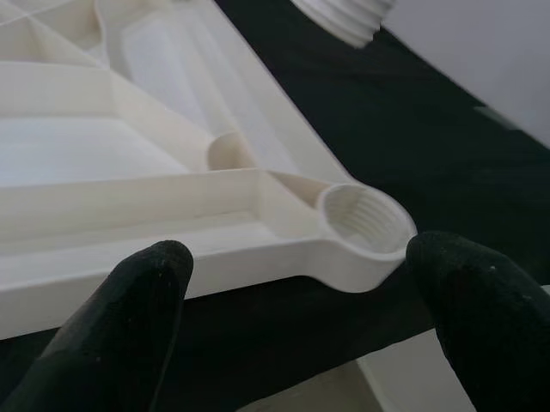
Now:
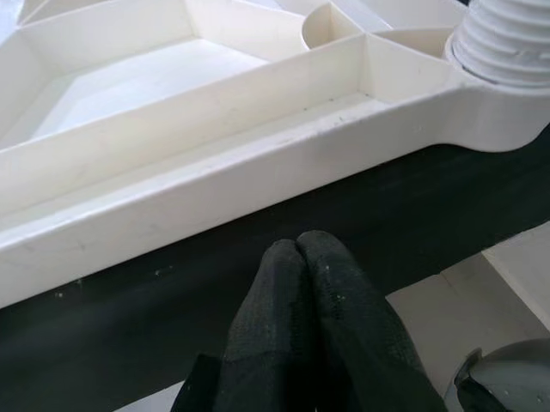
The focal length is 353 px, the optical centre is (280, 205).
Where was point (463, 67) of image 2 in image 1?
[327, 222]
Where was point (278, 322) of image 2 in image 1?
on the gripper
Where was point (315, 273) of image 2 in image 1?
on the gripper
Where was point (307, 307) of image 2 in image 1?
on the gripper
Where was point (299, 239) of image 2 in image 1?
on the gripper
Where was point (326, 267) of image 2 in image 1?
on the gripper
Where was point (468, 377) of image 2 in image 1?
out of view
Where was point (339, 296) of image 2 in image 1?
on the gripper
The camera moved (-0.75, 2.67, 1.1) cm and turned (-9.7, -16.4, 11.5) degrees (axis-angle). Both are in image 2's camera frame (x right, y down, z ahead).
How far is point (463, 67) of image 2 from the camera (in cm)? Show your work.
Match in image 1: (327, 222)
Lens distortion: small
Corrected for the turn = (327, 222) rotated by (9.7, 16.4, -11.5) degrees = (434, 139)
Parallax in y = 139 - 67 = 72 px
Pixels from centre = 139 - 205 = -66 px
Depth = (focal length × move down - pixels from centre × move ahead) / parallax = (353 × 2.67 - (-66) × 1.1) / 72 = (942.51 - (-72.6)) / 72 = 1015.11 / 72 = 14.1 cm
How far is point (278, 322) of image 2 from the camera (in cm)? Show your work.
Match in image 1: it moves with the camera, so can't triangulate
Estimated depth ≈ 6.5 cm
